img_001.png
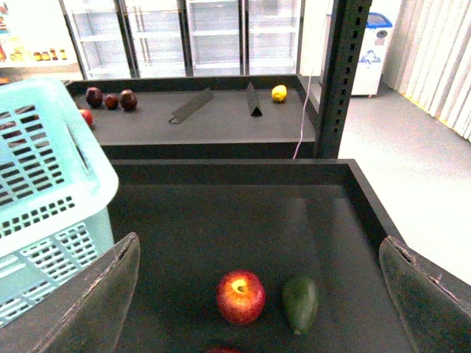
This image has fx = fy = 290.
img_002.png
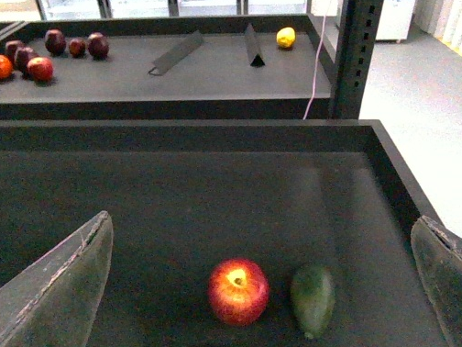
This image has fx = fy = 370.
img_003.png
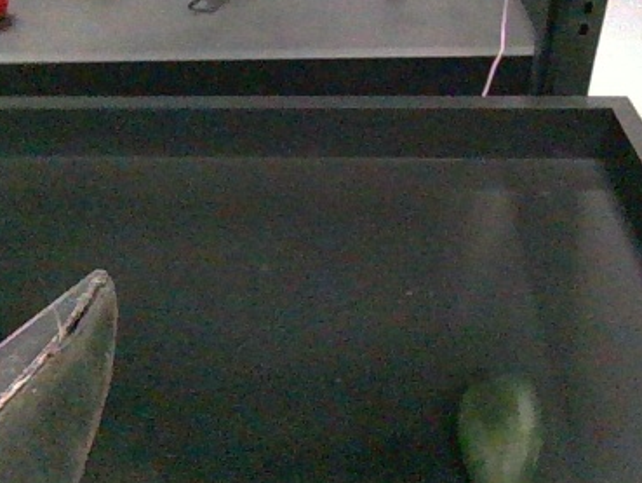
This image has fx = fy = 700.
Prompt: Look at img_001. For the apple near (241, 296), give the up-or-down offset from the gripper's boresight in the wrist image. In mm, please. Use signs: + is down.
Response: 316

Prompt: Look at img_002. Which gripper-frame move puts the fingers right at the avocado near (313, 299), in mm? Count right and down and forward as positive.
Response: 96, 335, 230

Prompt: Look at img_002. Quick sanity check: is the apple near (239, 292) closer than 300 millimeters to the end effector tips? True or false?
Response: False

